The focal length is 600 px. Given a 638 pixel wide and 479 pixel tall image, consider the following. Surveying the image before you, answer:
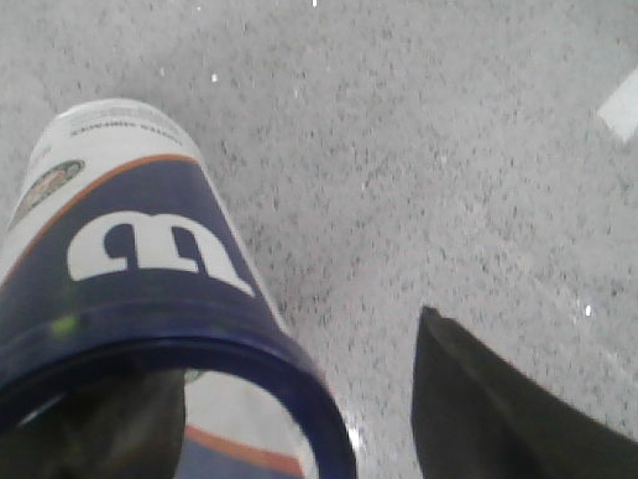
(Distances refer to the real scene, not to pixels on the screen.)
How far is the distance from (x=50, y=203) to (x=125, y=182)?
0.02 metres

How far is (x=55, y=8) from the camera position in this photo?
31.5 centimetres

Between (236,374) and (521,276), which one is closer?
(236,374)

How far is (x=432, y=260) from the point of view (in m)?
0.33

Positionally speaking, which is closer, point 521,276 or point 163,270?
point 163,270

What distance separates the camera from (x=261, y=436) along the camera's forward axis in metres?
0.12

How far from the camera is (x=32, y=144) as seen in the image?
30.0 cm

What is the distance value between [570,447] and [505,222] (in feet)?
0.91

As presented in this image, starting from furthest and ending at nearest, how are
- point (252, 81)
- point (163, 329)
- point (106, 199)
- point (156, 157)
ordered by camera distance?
point (252, 81)
point (156, 157)
point (106, 199)
point (163, 329)

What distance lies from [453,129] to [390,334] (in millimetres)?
122

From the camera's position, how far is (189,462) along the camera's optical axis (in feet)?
0.41

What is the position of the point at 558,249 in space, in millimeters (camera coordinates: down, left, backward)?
(5, -133, -343)

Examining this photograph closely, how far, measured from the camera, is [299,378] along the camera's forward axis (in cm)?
10.3

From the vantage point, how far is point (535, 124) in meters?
0.36

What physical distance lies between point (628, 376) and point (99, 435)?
1.068ft

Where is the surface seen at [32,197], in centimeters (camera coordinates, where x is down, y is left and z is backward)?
(-1.1, 7.5, -15.8)

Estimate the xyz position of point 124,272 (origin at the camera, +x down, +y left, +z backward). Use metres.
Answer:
(0.006, 0.034, -0.105)

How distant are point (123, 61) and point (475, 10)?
0.680 ft

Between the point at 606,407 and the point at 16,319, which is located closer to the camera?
the point at 16,319

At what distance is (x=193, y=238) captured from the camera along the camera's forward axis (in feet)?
0.42

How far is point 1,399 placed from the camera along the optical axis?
0.271 feet

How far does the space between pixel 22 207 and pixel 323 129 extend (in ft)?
0.65

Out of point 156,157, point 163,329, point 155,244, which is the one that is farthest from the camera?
point 156,157
